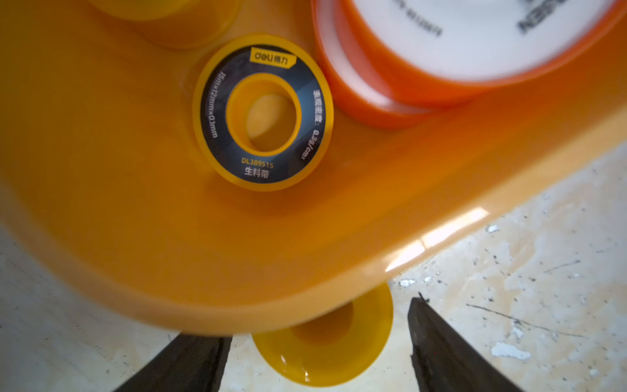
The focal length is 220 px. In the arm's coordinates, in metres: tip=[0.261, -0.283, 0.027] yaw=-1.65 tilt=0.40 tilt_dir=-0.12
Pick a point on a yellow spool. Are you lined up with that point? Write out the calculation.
Yellow spool: at (325, 357)
Spot straight below the gripper: (315, 313)
Gap right in the picture ~ 0.004 m
Gap up in the picture ~ -0.012 m
Picture right, in the arm's axes = (cos(yaw), sin(yaw)) = (cos(-1.65), sin(-1.65)) = (-0.079, -0.997)
Picture up, in the arm's axes = (-sin(yaw), cos(yaw)) = (0.997, -0.079)
Move = gap right * picture right + gap up * picture up = 0.004 * (-0.079, -0.997) + (-0.012) * (0.997, -0.079) = (-0.012, -0.003) m
New position = tip + move = (0.261, -0.283) + (-0.012, -0.003) = (0.249, -0.286) m
Length of the move = sqrt((-0.012)**2 + (-0.003)**2) = 0.012 m
Lined up (within 0.02 m)? 0.012 < 0.02, so yes
